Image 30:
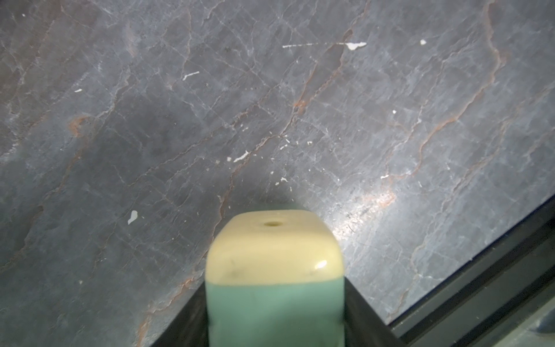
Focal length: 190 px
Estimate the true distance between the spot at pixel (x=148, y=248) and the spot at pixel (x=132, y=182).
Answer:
2.0 in
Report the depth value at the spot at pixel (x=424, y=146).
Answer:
6.2 in
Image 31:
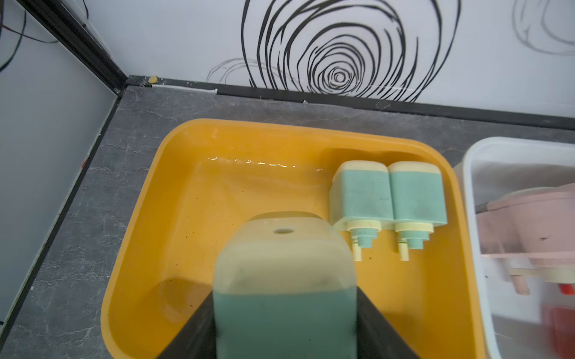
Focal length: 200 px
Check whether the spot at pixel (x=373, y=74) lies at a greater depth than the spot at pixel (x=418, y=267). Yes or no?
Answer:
yes
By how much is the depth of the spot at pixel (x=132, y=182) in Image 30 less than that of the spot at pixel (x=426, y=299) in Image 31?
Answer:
3.0 in
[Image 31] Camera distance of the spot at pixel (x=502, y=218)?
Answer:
8.7 in
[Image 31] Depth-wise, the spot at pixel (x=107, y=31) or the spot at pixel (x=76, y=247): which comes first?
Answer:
the spot at pixel (x=76, y=247)
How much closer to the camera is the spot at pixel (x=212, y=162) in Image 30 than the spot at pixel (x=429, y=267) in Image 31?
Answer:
3.1 in
